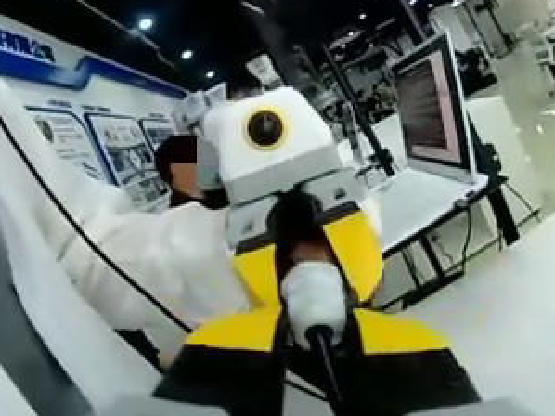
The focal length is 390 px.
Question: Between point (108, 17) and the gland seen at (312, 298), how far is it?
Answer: 394.8 cm

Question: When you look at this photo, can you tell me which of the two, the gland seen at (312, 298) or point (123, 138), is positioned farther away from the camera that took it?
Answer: point (123, 138)

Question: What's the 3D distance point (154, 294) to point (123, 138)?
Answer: 287.1 cm

